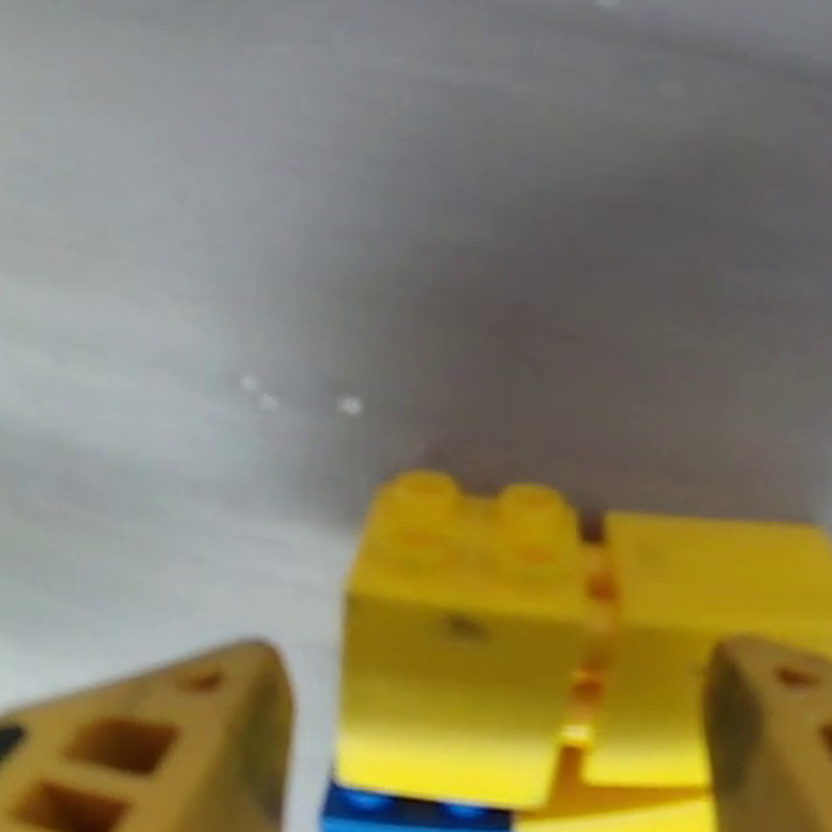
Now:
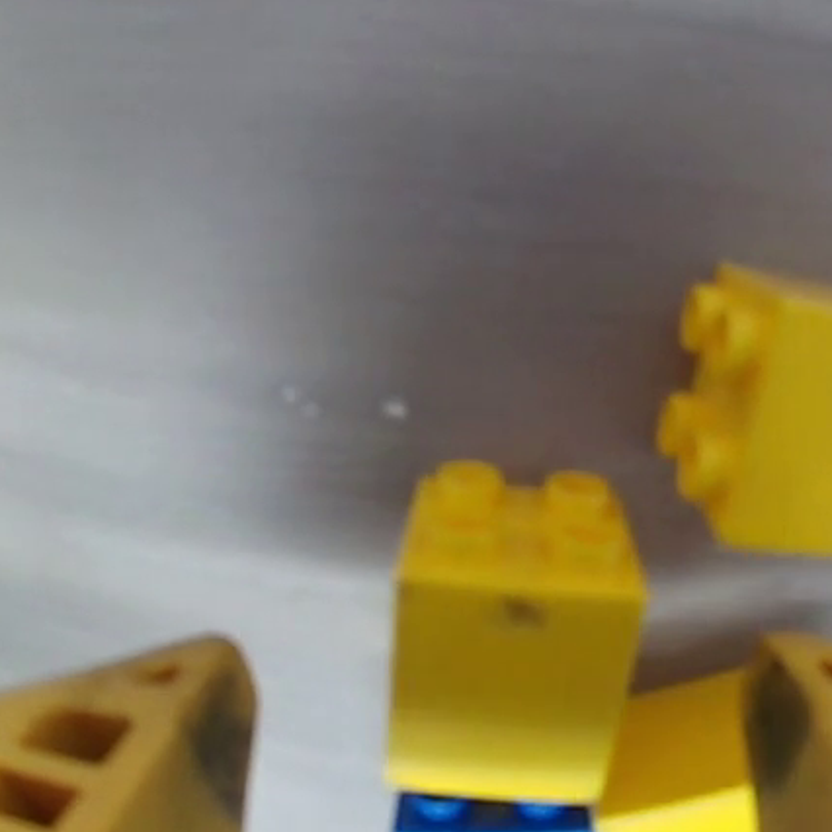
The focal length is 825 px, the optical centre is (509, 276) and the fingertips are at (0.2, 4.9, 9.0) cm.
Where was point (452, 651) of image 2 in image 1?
[397, 660]
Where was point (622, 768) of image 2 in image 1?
[556, 779]
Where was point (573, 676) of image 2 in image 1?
[513, 691]
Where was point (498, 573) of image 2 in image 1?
[447, 589]
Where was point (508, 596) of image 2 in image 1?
[454, 613]
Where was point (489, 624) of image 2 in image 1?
[434, 636]
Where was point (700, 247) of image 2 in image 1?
[666, 273]
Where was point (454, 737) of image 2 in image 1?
[395, 739]
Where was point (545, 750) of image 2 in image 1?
[484, 758]
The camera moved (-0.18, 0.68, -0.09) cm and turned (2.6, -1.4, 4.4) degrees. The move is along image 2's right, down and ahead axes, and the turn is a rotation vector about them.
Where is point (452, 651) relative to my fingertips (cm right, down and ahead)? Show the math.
Match in image 1: (397, 660)
Lens distortion: too large to triangulate
Estimated depth ≈ 9.4 cm
Right of the camera ≈ -0.7 cm
Down from the camera ≈ 4.7 cm
From the fingertips = (right, down, depth) − fingertips = (-0.7, 4.7, 9.4) − (0.2, 4.9, 9.0) = (-0.9, -0.2, 0.4) cm
Between the fingers? yes
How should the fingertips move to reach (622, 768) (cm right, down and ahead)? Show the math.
Match in image 1: (556, 779)
Lens distortion: small
With the camera's turn undone = (556, 779) rotated by (-2.6, 1.4, -4.4) degrees = (619, 827)
Parallax in y = 827 − 768 = 59 px
Pixels from centre = 827 − 276 = 551 px
Depth = (focal length × move down − pixels from centre × move ahead) ÷ parallax = (825 × 0.68 − 551 × (-0.09)) ÷ 59 = (561 − (-49.59)) ÷ 59 = 610.59 ÷ 59 = 10.3 cm
Right of the camera ≈ 1.7 cm
Down from the camera ≈ 7.2 cm
From the fingertips = (right, down, depth) − fingertips = (1.7, 7.2, 10.3) − (0.2, 4.9, 9.0) = (1.5, 2.3, 1.3) cm
Between the fingers? no
